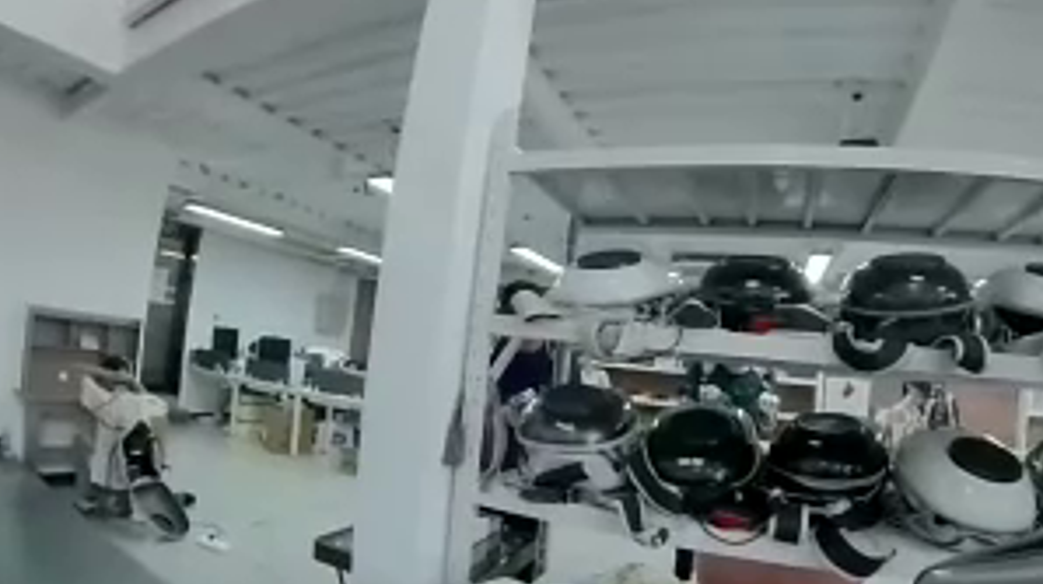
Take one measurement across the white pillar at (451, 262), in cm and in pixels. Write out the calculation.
True size ≈ 29.6 cm
Opposite edges: (382, 253), (496, 268)
Apparent size = √((496 − 382)² + (268 − 253)²) = 115 px
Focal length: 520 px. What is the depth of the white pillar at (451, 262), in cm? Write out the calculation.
Depth = focal length × true size / apparent size = 520 × 29.6 / 115 = 133.8 cm
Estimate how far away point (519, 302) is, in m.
1.183
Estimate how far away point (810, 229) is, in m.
1.582
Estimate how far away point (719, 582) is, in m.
1.621
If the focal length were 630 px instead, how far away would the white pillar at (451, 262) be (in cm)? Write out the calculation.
Depth = focal length × true size / apparent size = 630 × 29.6 / 115 = 162.2 cm
